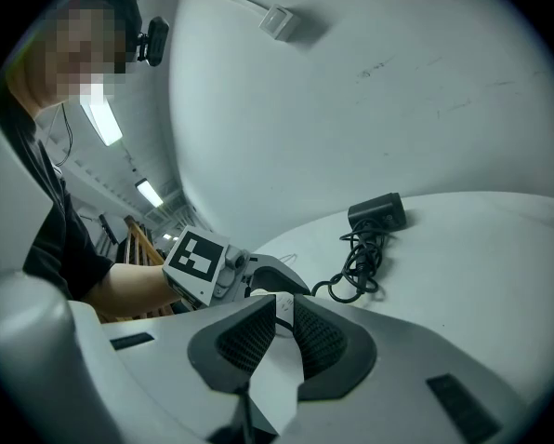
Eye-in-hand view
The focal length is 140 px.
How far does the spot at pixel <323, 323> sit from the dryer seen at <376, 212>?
Approximately 10.5in.
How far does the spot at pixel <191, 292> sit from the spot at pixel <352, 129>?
Approximately 18.2in.
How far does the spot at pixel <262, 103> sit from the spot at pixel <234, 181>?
Approximately 22.3in.
